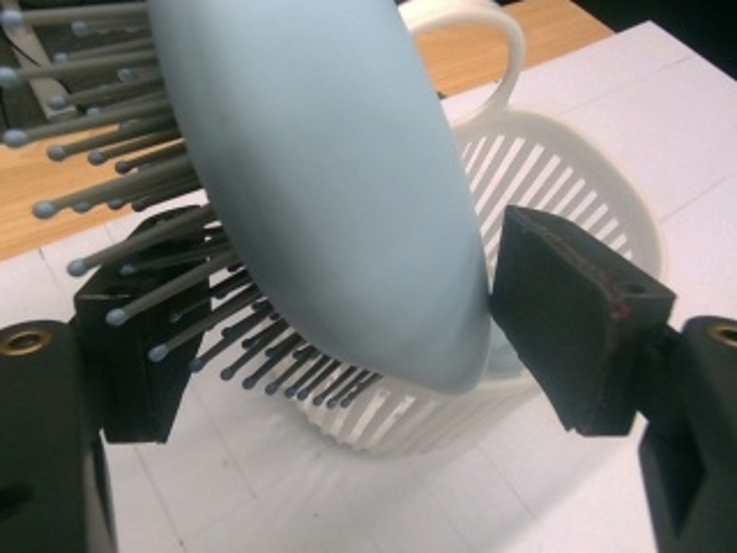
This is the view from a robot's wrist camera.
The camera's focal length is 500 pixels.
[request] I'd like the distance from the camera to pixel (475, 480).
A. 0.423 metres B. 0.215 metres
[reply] B
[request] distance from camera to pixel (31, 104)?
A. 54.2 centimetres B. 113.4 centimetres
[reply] B
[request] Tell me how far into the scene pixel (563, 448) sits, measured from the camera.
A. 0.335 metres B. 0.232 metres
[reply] B
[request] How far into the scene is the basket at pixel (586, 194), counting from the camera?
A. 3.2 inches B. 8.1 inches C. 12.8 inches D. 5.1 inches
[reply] B
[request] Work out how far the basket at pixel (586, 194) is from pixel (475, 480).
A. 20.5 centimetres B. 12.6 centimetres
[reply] B
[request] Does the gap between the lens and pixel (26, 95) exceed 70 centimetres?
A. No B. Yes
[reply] B
